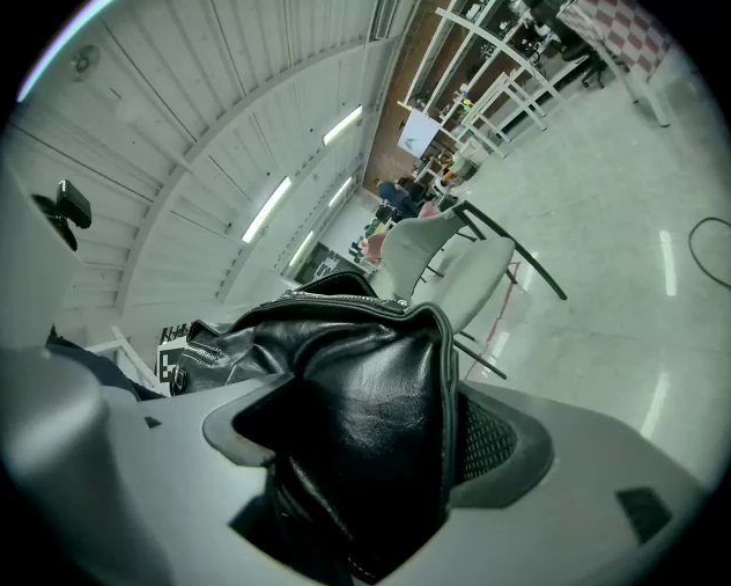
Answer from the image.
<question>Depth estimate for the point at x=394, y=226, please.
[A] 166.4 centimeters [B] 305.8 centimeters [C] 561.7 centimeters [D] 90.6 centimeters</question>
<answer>D</answer>
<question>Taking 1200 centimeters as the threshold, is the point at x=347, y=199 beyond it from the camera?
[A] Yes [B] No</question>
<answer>B</answer>
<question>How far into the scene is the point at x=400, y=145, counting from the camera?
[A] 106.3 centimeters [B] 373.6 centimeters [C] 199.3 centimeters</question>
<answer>B</answer>
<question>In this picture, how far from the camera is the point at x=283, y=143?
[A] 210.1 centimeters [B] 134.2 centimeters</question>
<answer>A</answer>
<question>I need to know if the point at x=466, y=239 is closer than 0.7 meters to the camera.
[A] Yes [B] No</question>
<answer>B</answer>
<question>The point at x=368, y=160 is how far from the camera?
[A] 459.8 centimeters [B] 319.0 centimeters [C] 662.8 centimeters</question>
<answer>A</answer>
